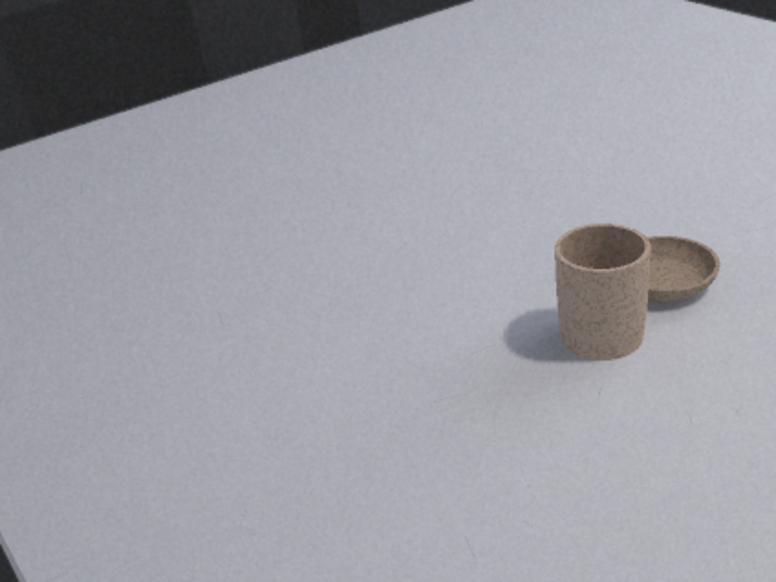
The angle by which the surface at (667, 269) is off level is 0°.
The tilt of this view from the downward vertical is 58°.
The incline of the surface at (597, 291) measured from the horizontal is 89°.
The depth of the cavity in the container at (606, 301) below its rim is 0.04 m.
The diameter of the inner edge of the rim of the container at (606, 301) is 0.04 m.
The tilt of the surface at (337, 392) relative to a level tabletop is 0°.
